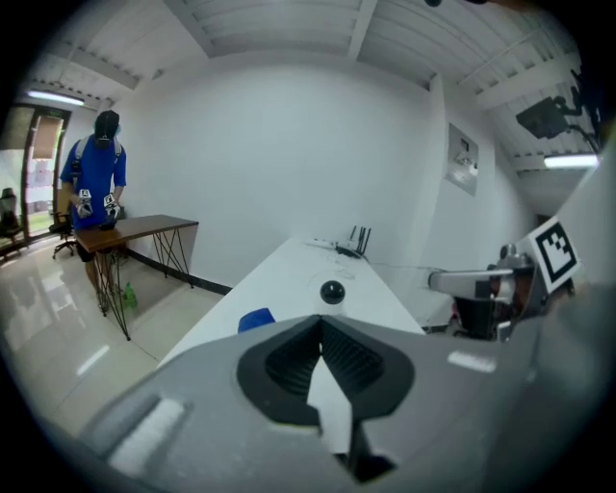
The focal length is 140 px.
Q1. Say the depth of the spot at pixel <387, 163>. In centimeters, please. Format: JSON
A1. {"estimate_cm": 102.4}

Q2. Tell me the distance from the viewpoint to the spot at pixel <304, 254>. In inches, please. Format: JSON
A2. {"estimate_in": 32.6}

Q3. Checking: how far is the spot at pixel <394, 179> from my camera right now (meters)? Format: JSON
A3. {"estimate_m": 1.057}

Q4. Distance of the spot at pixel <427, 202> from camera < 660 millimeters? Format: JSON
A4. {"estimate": false}

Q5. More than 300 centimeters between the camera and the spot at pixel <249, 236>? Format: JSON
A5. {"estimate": false}

